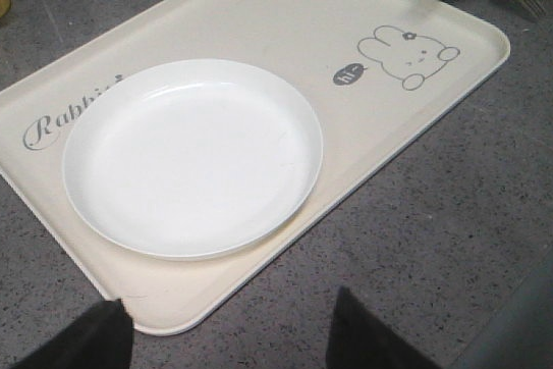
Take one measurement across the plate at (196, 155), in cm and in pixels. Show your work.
Physical size ≈ 18.1 cm
Edges: (63, 159), (321, 159)
Size in pixels = 321 − 63 = 258 px
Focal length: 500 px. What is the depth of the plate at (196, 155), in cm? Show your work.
Distance from the camera = focal length × physical size ÷ size in pixels = 500 × 18.1 ÷ 258 = 35.1 cm
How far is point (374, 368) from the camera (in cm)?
9.4
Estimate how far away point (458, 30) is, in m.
0.431
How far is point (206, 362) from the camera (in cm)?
28.6
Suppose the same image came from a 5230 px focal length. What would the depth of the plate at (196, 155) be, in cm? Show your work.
Distance from the camera = focal length × physical size ÷ size in pixels = 5230 × 18.1 ÷ 258 = 366.9 cm
